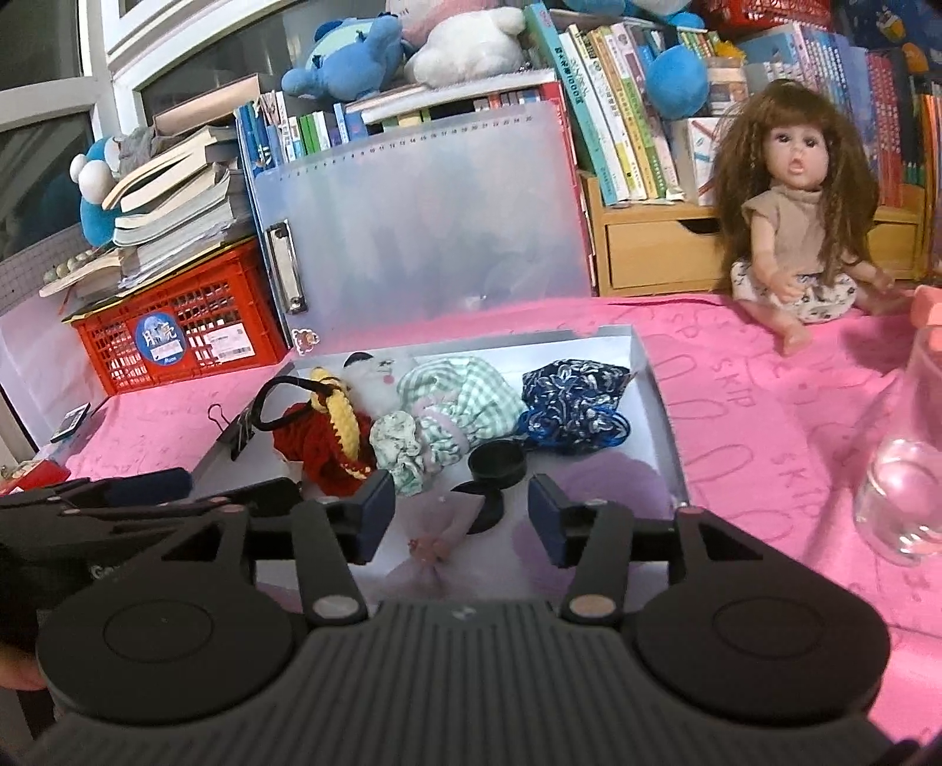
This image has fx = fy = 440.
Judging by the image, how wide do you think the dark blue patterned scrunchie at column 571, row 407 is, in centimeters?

Around 5.7 cm across.

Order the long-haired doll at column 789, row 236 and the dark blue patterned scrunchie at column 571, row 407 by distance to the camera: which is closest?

the dark blue patterned scrunchie

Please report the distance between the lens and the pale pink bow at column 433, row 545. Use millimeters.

Its depth is about 199 mm.

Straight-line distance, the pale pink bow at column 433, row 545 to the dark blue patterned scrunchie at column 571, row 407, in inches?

4.5 in or so.

